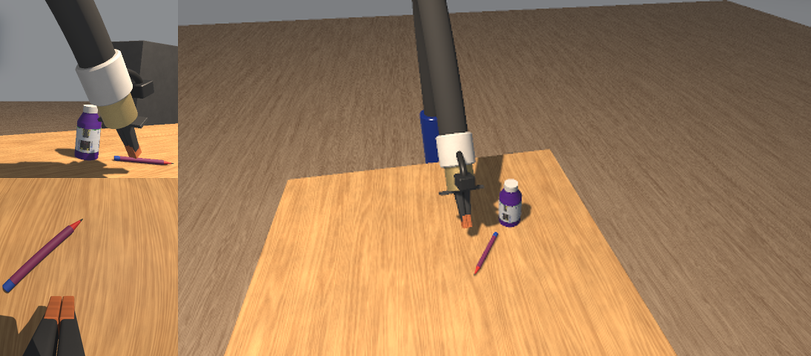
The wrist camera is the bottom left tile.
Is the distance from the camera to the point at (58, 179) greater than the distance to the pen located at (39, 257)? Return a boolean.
true
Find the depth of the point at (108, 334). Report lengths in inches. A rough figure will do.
I'd say 5 in.
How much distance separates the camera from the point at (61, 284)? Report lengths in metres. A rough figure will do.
0.14 m.
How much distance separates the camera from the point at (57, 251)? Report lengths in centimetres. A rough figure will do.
Maybe 15 cm.
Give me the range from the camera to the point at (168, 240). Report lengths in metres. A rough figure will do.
Maybe 0.19 m.
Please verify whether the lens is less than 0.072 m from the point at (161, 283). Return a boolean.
false
